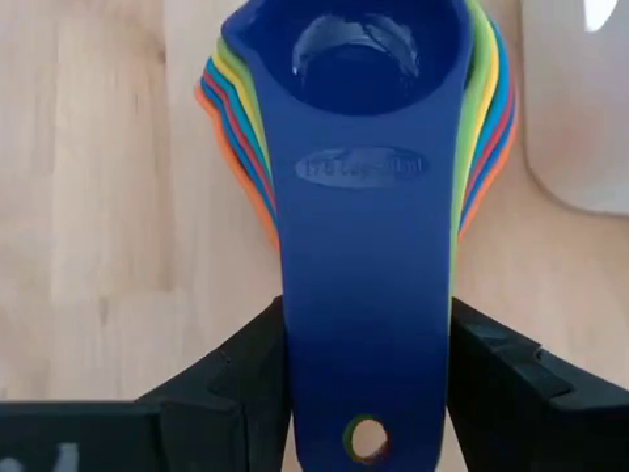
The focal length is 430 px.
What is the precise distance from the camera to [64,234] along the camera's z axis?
6.41 inches

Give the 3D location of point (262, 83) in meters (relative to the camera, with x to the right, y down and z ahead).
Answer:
(-0.010, -0.030, 0.082)

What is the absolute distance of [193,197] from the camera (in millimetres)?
167

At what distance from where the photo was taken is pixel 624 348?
0.150 m

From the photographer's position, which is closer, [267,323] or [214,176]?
[267,323]

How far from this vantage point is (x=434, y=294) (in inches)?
3.20

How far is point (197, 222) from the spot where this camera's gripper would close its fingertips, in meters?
0.085

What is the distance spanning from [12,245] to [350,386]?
0.475ft

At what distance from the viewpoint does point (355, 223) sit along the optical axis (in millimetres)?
81

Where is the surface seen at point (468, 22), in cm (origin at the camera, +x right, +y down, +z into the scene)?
(3.1, -4.3, 8.4)

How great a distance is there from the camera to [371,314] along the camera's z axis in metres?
0.083

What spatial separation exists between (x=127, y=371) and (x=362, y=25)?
0.132m

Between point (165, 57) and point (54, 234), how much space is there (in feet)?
0.287

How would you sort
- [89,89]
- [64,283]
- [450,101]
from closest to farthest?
1. [450,101]
2. [64,283]
3. [89,89]

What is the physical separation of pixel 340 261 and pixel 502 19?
17.3 cm

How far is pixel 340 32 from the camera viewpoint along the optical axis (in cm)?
9.5

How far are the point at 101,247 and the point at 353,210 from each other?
119 millimetres

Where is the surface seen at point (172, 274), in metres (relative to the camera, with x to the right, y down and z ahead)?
(-0.052, 0.014, 0.158)

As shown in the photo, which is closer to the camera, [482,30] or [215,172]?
[482,30]

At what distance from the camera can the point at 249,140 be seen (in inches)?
3.74

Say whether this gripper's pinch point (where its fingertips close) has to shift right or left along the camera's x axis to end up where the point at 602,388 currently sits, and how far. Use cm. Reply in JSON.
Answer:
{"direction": "right", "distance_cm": 2.7}

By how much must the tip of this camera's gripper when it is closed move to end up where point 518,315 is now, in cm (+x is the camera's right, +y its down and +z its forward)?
(6.1, 1.0, 4.5)

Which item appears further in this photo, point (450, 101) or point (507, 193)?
point (507, 193)

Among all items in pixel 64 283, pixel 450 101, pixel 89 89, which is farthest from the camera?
pixel 89 89

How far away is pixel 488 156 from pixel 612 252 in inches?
4.14

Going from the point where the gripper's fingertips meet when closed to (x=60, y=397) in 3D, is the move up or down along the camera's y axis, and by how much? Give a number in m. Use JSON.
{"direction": "down", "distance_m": 0.036}

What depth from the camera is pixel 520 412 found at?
0.213 feet
